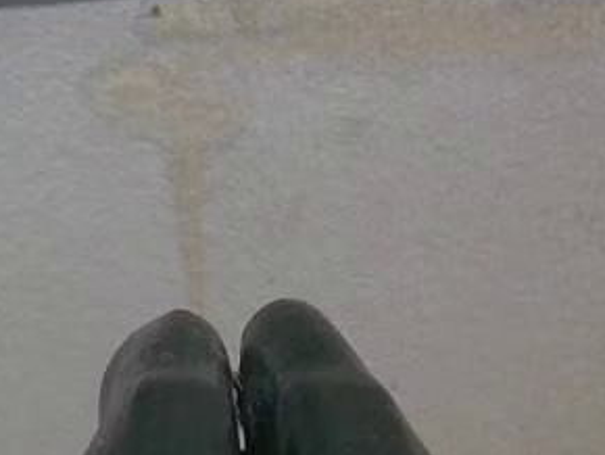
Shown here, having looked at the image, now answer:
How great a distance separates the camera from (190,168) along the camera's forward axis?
1.025 ft

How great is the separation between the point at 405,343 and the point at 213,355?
0.265 m

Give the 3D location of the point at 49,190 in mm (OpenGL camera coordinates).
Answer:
(-96, 14, -316)

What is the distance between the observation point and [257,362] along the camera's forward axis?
85 mm

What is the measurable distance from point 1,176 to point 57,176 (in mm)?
22

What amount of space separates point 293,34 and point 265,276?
9.3cm

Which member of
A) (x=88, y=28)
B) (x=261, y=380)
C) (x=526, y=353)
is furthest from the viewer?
(x=526, y=353)

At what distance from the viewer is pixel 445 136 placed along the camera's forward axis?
1.008 ft

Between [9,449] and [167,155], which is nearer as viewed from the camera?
[167,155]

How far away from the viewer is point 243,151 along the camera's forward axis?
1.016 feet

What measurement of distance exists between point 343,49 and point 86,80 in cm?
8.9

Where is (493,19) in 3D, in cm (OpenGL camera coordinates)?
(5.9, 6.5, -29.0)

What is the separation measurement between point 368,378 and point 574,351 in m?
0.285

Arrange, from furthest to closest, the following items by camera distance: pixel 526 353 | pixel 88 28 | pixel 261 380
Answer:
pixel 526 353, pixel 88 28, pixel 261 380

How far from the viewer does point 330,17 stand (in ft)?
0.948

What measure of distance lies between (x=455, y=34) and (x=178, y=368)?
9.21 inches

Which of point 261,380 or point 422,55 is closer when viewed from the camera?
point 261,380

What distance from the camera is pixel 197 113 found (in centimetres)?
30.3

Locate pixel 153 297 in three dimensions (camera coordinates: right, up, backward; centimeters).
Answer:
(-6.0, -2.8, -33.7)

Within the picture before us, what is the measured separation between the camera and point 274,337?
0.286ft

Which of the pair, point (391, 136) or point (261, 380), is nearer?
point (261, 380)

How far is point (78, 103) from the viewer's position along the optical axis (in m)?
0.301

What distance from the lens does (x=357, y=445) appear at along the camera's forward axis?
0.224 feet
